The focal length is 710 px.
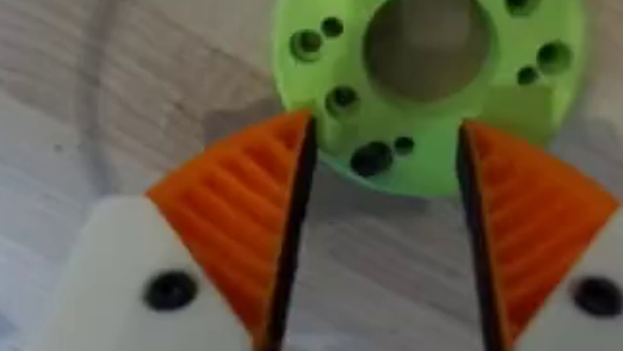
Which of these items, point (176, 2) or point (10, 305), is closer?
point (176, 2)

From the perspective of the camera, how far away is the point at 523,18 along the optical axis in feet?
0.647

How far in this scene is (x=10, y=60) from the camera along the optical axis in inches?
8.83

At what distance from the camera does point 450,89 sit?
0.212 m

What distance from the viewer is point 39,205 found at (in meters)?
0.239

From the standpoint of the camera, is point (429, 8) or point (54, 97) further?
point (54, 97)

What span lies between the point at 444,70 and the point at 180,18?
8.2 centimetres

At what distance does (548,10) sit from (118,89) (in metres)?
0.133

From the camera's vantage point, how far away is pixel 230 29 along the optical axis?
0.216 m

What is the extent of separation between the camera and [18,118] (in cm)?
23.0

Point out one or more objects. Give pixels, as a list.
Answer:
- green ring disc (427, 43)

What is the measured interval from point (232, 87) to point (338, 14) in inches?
1.65

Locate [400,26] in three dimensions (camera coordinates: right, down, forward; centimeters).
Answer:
(2.7, -4.5, 20.8)

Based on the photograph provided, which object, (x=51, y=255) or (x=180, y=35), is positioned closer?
(x=180, y=35)

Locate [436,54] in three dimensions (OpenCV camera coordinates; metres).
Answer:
(0.038, -0.037, 0.210)

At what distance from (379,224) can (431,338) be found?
0.150 ft

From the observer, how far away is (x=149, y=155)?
0.231m

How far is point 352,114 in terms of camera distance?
20.9 cm
